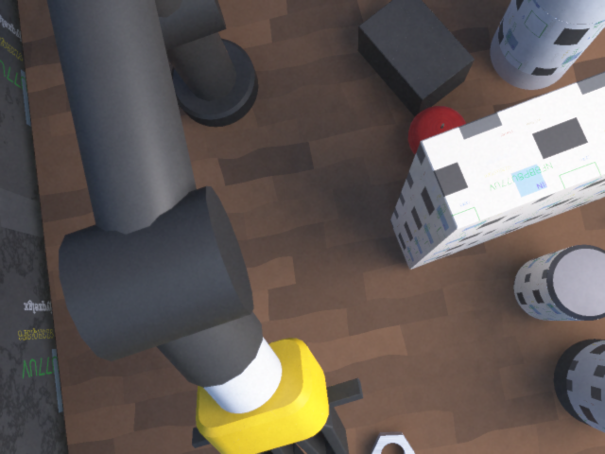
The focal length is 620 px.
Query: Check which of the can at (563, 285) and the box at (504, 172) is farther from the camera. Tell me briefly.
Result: The can, I'd say.
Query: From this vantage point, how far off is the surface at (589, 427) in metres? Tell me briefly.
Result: Maybe 0.632 m.
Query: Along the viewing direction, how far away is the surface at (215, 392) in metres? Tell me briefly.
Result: The depth is 0.369 m.
